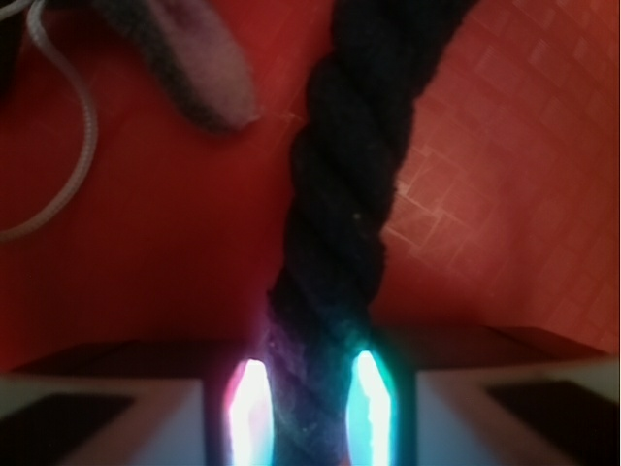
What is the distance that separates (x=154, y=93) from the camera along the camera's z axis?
6.4 cm

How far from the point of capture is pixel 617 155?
0.216 ft

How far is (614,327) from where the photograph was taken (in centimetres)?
7.1
